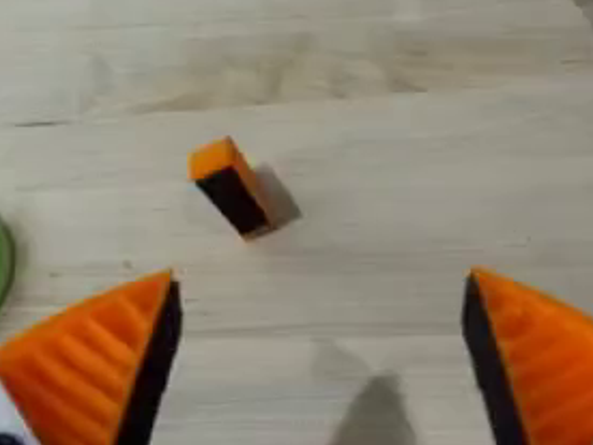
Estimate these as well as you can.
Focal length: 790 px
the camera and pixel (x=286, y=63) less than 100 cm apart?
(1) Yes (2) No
(1) Yes
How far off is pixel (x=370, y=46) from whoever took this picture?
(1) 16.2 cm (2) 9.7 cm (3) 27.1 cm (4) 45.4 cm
(4) 45.4 cm
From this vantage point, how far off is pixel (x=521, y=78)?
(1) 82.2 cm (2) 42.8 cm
(2) 42.8 cm
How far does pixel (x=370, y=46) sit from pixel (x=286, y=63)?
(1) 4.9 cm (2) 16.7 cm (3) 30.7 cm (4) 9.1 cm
(1) 4.9 cm
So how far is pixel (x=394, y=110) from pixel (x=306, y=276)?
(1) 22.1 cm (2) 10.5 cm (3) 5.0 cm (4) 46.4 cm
(2) 10.5 cm
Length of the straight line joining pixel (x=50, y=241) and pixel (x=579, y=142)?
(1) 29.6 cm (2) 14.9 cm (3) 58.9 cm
(1) 29.6 cm
